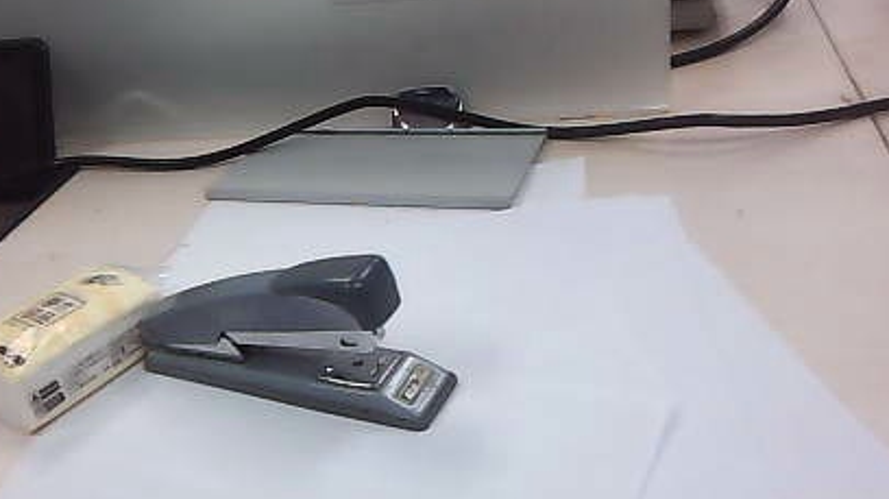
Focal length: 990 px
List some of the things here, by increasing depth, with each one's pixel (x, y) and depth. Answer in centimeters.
gray stapler: [306, 334]; 37.6 cm
white paper sheet: [552, 181]; 52.6 cm
gray metal plate: [417, 168]; 55.5 cm

